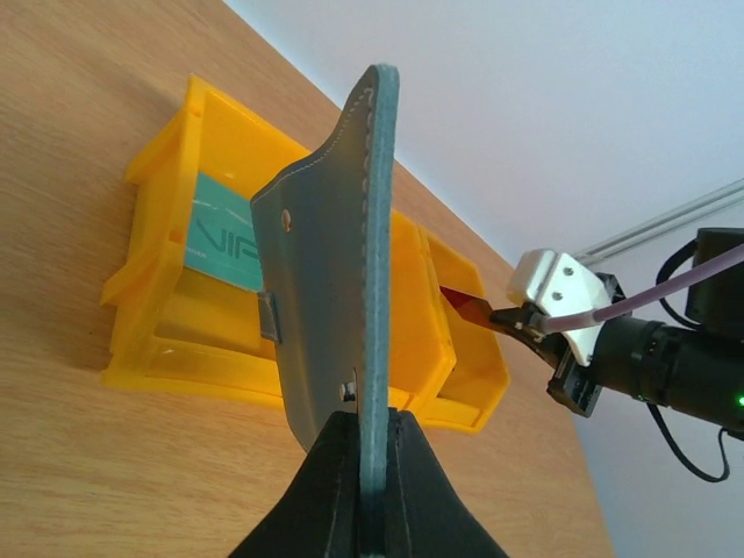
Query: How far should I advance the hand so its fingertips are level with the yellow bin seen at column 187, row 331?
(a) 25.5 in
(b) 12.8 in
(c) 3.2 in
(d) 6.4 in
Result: d
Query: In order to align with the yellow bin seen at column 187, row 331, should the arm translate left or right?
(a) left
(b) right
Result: a
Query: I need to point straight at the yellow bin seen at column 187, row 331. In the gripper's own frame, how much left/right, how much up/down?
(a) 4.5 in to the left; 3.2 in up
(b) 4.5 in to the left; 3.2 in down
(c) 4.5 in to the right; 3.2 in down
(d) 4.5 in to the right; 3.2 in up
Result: b
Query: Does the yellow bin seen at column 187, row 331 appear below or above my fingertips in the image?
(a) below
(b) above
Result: b
